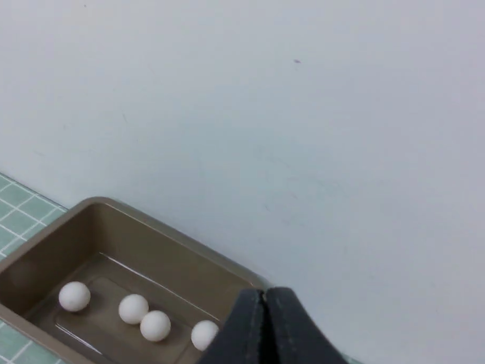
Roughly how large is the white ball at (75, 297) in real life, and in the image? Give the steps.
Real size ≈ 3.9 cm
Endpoints: (63, 286), (84, 306)
Size in the image = √((84 − 63)² + (306 − 286)²) = 29 px
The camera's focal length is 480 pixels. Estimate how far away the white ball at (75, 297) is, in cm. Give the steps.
Depth = focal length × real size / size in the image = 480 × 3.9 / 29 = 64.6 cm
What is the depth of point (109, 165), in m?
0.69
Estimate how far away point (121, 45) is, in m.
0.55
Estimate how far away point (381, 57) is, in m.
0.43
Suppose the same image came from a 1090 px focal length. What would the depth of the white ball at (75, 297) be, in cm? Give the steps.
Depth = focal length × real size / size in the image = 1090 × 3.9 / 29 = 146.6 cm
